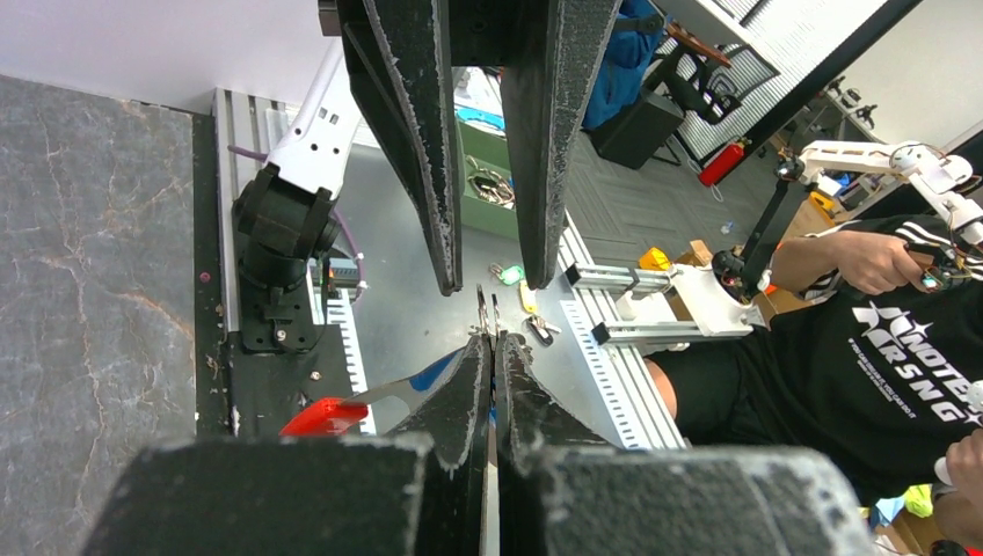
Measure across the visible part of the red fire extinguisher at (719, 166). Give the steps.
True size ≈ 43.4 cm
Opposite edges: (703, 183), (746, 140)
Size in pixels = √((746 − 703)² + (183 − 140)²) = 61 px
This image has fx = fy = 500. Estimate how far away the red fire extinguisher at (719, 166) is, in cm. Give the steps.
Depth = focal length × true size ÷ size in pixels = 500 × 43.4 ÷ 61 = 355.7 cm
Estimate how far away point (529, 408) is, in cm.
8.9
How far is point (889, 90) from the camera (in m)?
3.932
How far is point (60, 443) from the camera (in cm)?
37.2
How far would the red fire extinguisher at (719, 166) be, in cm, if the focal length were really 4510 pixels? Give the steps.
Depth = focal length × true size ÷ size in pixels = 4510 × 43.4 ÷ 61 = 3208.8 cm
